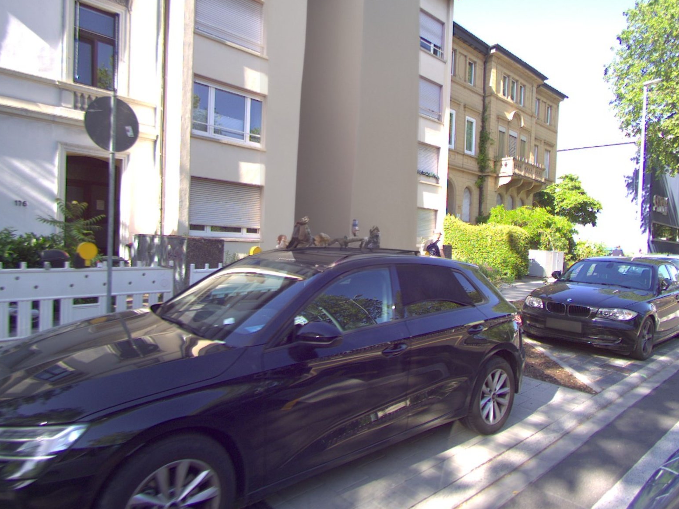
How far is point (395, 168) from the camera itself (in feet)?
60.7

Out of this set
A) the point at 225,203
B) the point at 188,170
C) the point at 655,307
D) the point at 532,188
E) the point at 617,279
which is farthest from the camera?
the point at 532,188

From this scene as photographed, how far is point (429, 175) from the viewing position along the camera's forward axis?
19.9 m

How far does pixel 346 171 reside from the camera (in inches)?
634

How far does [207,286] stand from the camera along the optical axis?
133 inches

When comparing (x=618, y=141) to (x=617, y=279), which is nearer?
(x=617, y=279)

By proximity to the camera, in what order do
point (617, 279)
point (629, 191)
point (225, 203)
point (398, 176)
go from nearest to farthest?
point (617, 279), point (225, 203), point (398, 176), point (629, 191)

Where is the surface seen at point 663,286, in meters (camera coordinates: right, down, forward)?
(5.03, 0.48, 6.94)

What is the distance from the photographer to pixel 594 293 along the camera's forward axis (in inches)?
257

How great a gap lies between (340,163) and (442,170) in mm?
5871

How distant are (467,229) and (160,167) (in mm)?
12949

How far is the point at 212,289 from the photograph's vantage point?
3473mm

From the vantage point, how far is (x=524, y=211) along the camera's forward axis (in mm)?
22858

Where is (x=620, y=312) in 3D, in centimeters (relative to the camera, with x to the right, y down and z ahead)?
(397, 79, 628)

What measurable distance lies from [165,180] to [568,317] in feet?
35.0

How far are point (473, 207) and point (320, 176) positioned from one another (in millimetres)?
11302

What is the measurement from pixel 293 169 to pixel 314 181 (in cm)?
95

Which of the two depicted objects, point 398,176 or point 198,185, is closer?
point 198,185

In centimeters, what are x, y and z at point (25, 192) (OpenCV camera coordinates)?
(-761, -143, 1025)

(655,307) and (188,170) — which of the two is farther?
(188,170)

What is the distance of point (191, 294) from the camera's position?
10.3ft

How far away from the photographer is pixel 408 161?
18937mm

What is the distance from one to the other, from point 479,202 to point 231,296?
22.8 meters
